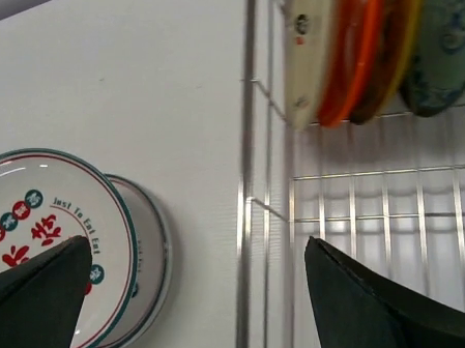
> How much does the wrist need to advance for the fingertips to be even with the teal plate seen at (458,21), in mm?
203 millimeters
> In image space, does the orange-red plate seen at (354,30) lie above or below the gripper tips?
Above
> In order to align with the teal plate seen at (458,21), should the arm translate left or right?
Right
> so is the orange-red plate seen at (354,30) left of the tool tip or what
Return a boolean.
False
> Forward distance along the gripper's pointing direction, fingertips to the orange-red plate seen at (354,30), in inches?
6.8 inches
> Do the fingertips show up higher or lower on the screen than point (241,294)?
Higher
